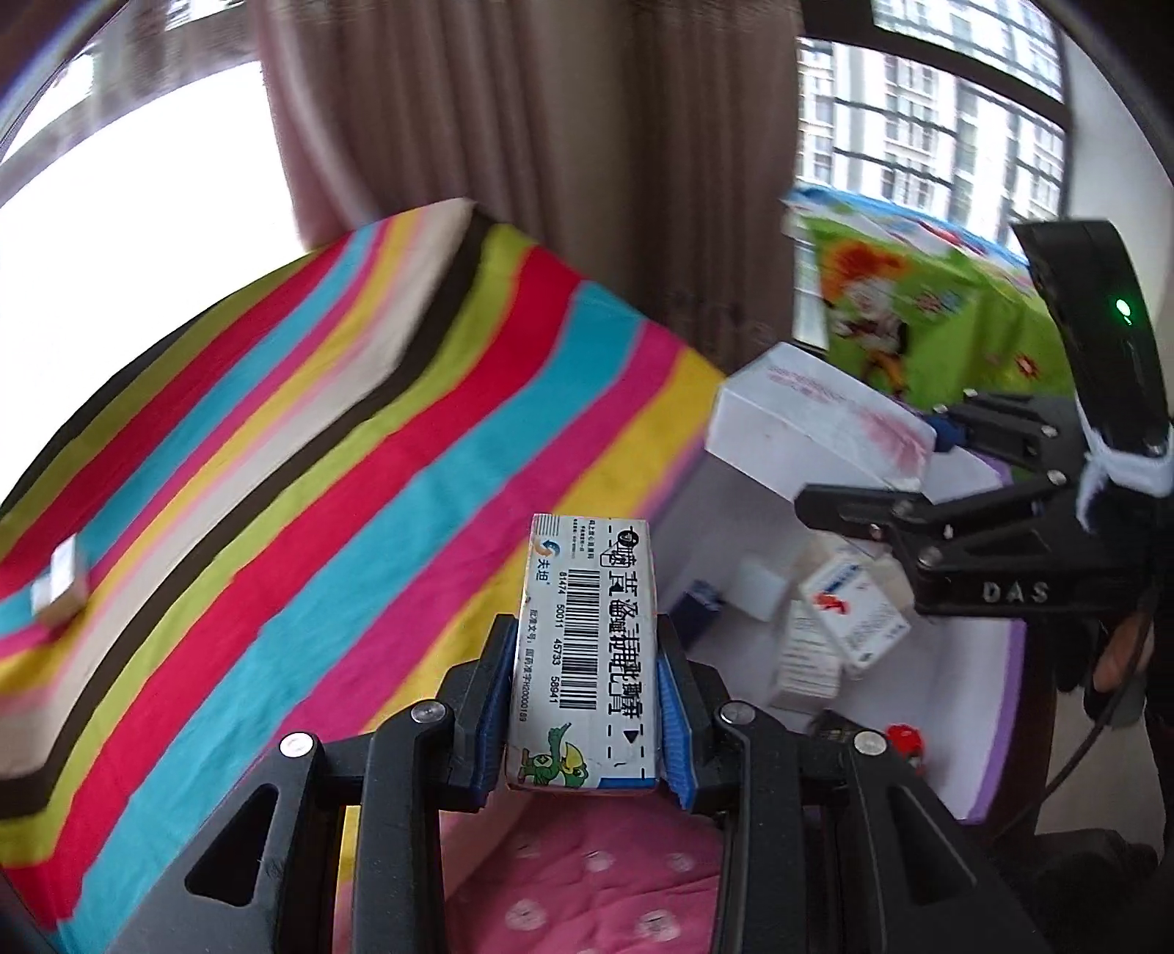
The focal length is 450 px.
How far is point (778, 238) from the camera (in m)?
0.671
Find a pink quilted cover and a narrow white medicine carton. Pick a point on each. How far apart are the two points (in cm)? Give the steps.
Pink quilted cover: at (580, 881), depth ≈ 16.9 cm
Narrow white medicine carton: at (584, 646), depth ≈ 9.9 cm
Offset across the image ≈ 16.1 cm
Depth offset = 16.9 - 9.9 = 7.0 cm
Total distance = √(offset across the image² + depth offset²) = √(16.1² + 7.0²) = 17.6 cm
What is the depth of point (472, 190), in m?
0.515
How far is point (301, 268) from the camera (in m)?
0.513
